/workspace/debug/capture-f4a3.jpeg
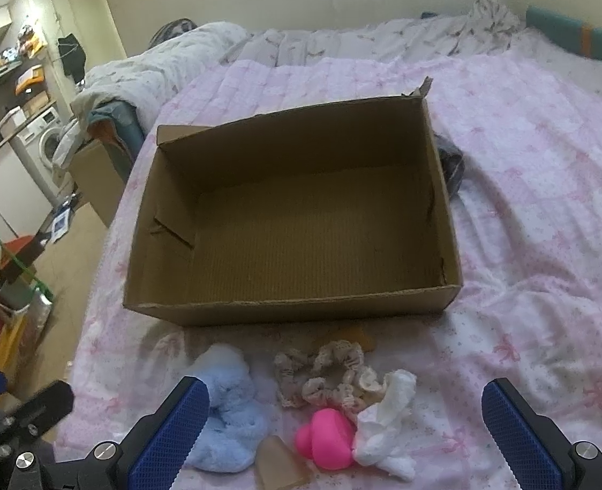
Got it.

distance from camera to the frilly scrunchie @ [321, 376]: 24.0 cm
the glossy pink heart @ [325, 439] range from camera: 18.6 cm
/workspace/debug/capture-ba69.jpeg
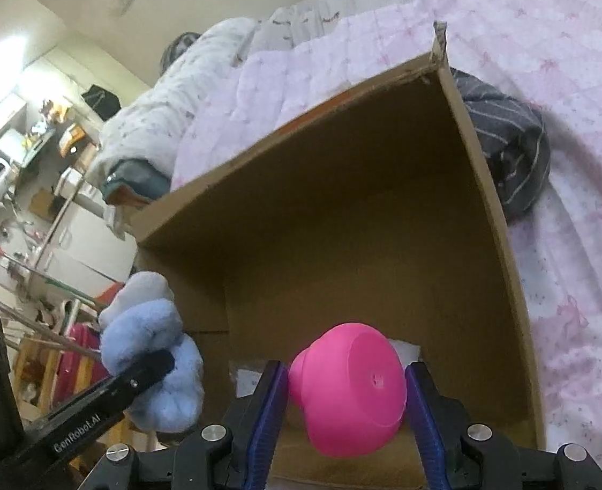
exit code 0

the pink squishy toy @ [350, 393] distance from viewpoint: 8.7 cm
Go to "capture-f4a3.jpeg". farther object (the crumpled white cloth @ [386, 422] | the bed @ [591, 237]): The bed
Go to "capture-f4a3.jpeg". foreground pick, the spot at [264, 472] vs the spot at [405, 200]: The spot at [264, 472]
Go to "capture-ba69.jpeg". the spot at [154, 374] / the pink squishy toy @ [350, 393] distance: 16.0 cm
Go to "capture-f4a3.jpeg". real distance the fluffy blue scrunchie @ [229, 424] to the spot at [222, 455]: 2.7 cm
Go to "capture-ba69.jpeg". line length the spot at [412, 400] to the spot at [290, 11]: 122.5 cm
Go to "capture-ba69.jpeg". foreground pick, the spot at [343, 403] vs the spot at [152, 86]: The spot at [343, 403]
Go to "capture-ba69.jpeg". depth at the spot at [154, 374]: 19.3 cm
